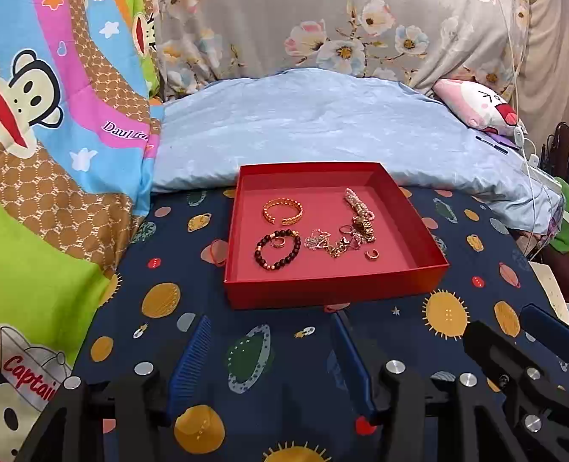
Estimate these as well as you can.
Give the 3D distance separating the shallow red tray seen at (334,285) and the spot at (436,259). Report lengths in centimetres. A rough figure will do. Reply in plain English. The distance separating the shallow red tray seen at (334,285) and the spot at (436,259) is roughly 13 centimetres.
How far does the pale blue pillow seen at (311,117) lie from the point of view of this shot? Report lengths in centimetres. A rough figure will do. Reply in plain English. The distance between the lens and the pale blue pillow seen at (311,117) is 65 centimetres.
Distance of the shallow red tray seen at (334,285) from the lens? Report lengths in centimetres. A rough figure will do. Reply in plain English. From where the picture was taken, the shallow red tray seen at (334,285) is about 25 centimetres away.
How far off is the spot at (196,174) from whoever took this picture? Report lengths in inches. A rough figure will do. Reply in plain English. The range from the camera to the spot at (196,174) is 17 inches.
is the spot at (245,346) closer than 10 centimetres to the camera no
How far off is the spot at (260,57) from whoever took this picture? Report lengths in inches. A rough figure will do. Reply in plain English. The spot at (260,57) appears at a camera distance of 38 inches.
